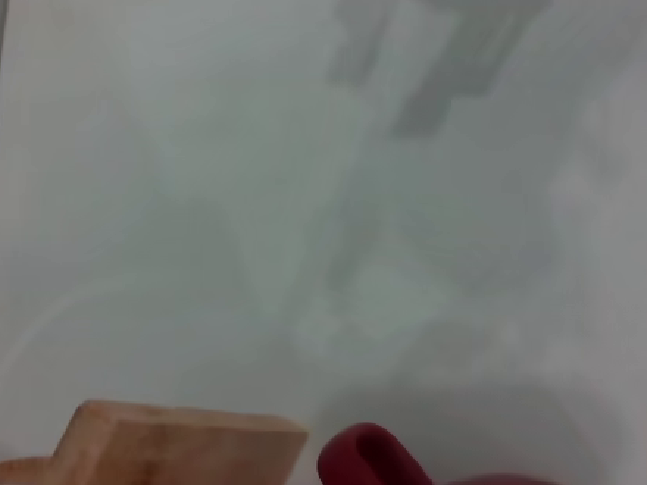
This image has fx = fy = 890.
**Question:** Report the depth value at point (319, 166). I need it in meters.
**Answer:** It's 0.356 m away.

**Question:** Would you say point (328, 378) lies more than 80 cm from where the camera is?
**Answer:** no

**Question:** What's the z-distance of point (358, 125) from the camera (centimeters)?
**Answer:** I'd say 35.3 cm.

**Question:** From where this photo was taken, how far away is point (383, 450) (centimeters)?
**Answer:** Roughly 29.0 cm from the viewpoint.

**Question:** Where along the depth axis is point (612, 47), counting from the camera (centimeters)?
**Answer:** The depth is 32.2 cm.

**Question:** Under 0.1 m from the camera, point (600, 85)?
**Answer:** no

